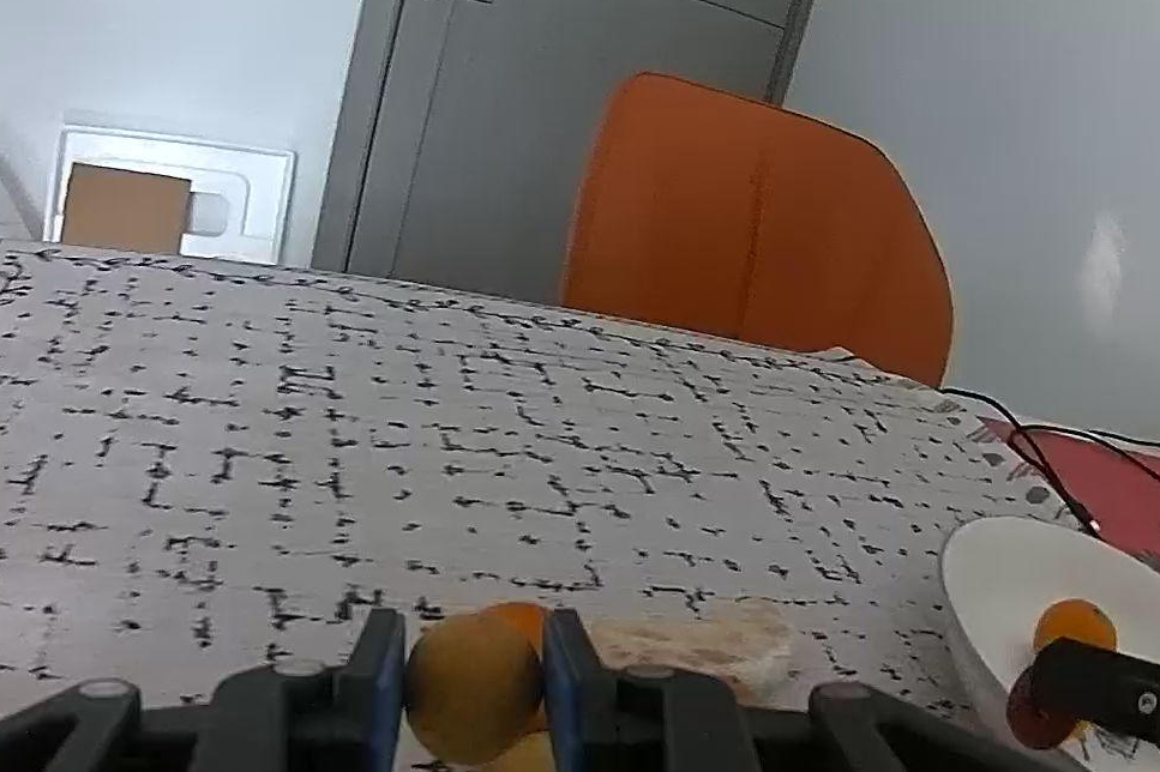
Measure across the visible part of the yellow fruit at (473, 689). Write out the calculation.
True size ≈ 2.4 cm
Endpoints: (473, 613), (473, 764)
Size in pixels = 764 - 613 = 151 px
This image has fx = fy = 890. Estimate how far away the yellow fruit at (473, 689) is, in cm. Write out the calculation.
Distance from the camera = focal length × true size / size in pixels = 890 × 2.4 / 151 = 14.1 cm
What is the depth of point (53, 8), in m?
1.391
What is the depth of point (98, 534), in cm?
26.2
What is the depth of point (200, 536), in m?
0.275
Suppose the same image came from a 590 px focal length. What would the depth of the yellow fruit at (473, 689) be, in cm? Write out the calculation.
Distance from the camera = focal length × true size / size in pixels = 590 × 2.4 / 151 = 9.4 cm
